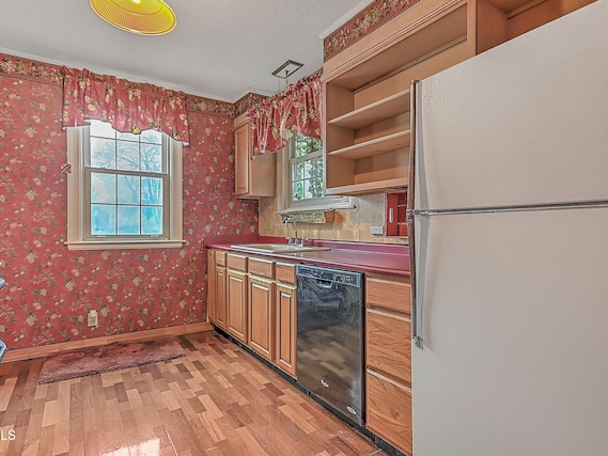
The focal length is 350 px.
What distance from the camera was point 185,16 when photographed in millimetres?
2303

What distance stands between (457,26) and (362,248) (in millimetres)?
1520

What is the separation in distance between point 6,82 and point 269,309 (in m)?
2.79

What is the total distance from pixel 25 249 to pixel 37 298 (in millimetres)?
428

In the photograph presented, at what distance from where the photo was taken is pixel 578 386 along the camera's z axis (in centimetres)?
88

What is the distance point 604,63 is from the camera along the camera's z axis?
0.84 meters

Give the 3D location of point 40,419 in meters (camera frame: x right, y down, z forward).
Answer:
(-1.51, 1.09, 1.99)

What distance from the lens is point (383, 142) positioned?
2.17 metres

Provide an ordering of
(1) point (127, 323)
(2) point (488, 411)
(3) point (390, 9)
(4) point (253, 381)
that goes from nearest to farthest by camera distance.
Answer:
(2) point (488, 411)
(3) point (390, 9)
(4) point (253, 381)
(1) point (127, 323)

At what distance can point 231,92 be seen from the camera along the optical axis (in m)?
3.71

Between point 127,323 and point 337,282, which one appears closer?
point 337,282

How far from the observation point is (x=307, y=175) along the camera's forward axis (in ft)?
11.0

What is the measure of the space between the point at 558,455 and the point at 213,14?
108 inches

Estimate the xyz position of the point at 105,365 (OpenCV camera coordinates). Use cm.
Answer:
(-155, 108, 272)

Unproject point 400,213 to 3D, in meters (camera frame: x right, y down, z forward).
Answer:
(0.64, -0.10, 2.33)

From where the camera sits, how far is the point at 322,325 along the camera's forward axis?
6.74 ft

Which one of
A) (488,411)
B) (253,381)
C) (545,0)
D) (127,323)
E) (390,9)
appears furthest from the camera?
(127,323)

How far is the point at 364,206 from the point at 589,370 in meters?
1.91

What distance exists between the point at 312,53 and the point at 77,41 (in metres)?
1.79

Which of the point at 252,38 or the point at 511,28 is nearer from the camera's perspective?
the point at 511,28

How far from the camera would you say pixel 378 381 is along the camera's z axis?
5.57ft

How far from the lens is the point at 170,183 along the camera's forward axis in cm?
358

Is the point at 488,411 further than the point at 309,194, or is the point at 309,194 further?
the point at 309,194
